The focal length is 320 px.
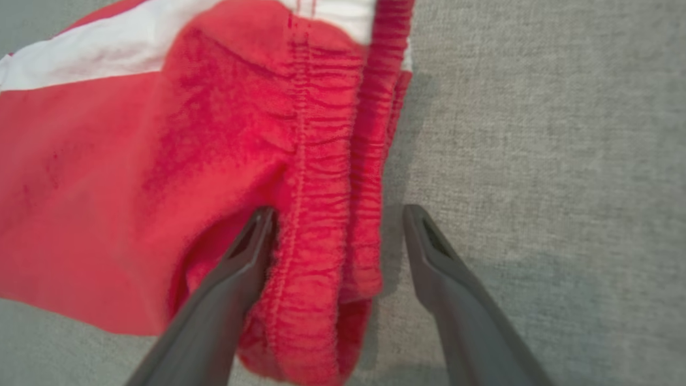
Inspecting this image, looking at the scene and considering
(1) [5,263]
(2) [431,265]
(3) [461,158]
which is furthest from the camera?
(1) [5,263]

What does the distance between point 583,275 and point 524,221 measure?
0.02 meters

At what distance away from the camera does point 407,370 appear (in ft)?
0.33

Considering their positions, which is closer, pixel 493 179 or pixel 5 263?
pixel 493 179

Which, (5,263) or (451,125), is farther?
(5,263)

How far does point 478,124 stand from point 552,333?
63 mm

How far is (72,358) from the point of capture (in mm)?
157

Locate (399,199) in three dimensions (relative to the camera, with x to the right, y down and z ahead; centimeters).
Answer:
(1.9, 0.2, 10.8)

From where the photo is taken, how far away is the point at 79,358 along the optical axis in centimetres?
15.5

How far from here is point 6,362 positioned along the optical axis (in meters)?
0.18

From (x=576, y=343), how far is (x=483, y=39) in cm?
9.5

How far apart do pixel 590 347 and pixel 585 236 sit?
29 millimetres

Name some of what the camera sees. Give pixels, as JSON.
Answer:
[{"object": "gathered elastic waistband", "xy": [326, 151]}]

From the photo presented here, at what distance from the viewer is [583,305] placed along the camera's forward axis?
87 mm

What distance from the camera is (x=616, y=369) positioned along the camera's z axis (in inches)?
3.24

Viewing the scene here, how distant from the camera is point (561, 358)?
0.284 feet

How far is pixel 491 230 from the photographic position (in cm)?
9.7

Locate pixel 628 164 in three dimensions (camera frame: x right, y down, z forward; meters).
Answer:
(0.078, -0.008, 0.088)
